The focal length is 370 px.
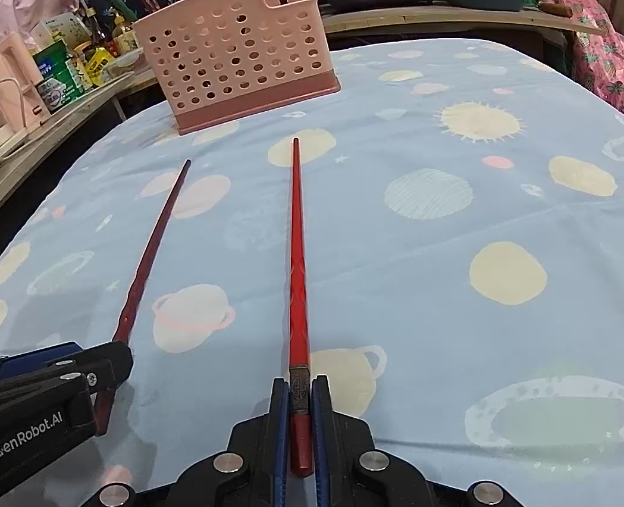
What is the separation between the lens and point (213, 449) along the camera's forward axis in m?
0.117

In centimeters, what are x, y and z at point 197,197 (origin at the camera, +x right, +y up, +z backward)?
(-8.2, 4.2, -25.6)

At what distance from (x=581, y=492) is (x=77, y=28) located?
1.562m

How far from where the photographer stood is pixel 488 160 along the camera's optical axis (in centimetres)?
20.9

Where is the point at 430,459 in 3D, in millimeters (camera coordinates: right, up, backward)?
(38, -63, -98)

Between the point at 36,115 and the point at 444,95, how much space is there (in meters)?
0.831

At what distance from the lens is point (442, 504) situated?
60mm

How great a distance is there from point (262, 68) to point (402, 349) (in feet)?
1.061

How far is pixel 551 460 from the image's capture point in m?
0.085

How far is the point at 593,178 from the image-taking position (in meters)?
0.176

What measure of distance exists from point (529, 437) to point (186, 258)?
0.626 ft

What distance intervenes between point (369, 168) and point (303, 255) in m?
0.083

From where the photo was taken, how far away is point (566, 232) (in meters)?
0.152

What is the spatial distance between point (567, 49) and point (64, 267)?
1.090 m

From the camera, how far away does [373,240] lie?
0.179 metres

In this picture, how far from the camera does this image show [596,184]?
173 millimetres

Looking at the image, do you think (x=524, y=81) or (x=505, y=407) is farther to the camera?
(x=524, y=81)

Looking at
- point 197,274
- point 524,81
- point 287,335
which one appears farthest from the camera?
point 524,81

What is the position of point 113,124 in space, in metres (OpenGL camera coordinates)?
(-0.419, 0.290, -0.679)

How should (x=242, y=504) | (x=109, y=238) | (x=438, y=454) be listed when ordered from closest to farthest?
(x=242, y=504), (x=438, y=454), (x=109, y=238)

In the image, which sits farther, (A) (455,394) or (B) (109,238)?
(B) (109,238)

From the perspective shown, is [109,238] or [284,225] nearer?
[284,225]

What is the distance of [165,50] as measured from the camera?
12.73 inches
